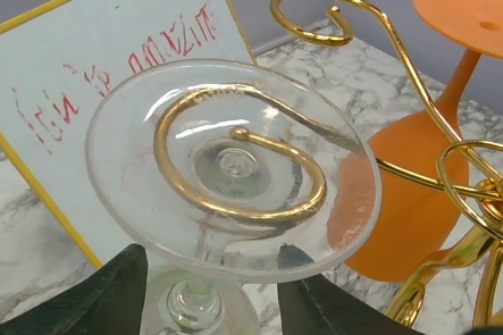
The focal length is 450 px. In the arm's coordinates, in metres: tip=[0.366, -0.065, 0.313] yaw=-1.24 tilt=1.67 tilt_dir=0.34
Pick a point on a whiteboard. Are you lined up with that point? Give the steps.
Whiteboard: pixel (35, 74)
Spot straight below the gripper: (211, 255)
Error right in the image ~ -0.139 m
Error up in the image ~ 0.223 m
Image right, in the arm's axes = (cos(yaw), sin(yaw)) = (cos(-1.24), sin(-1.24)) = (0.325, -0.946)
Image up, in the arm's axes = (-sin(yaw), cos(yaw)) = (0.946, 0.325)
Move = error right * image right + error up * image up = -0.139 * (0.325, -0.946) + 0.223 * (0.946, 0.325) = (0.166, 0.204) m
Goal = tip + move = (0.366, -0.065) + (0.166, 0.204) = (0.532, 0.139) m
Distance to move = sqrt(0.166**2 + 0.204**2) = 0.263 m
Lined up (within 0.02 m)? 0.263 >= 0.02, so no
